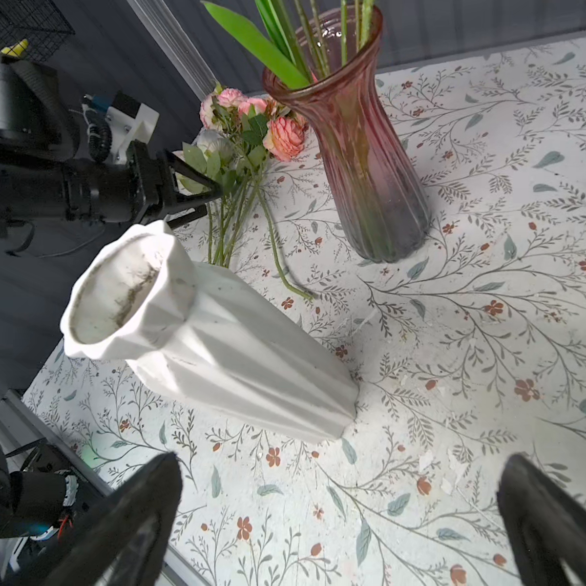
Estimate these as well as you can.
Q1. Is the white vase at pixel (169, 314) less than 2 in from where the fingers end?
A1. nope

